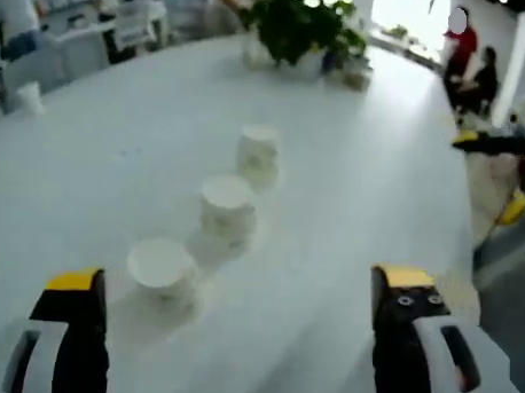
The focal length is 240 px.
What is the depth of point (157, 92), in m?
0.609
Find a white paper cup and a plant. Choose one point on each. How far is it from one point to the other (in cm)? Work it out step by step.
White paper cup: at (226, 201), depth: about 23.0 cm
Plant: at (292, 25), depth: about 56.6 cm
Difference across the image: about 44.7 cm
Depth difference = 56.6 - 23.0 = 33.6 cm
Total distance = sqrt(difference across the image^2 + depth difference^2) = sqrt(44.7^2 + 33.6^2) = 55.9 cm
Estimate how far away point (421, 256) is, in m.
0.253
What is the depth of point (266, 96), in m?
0.594
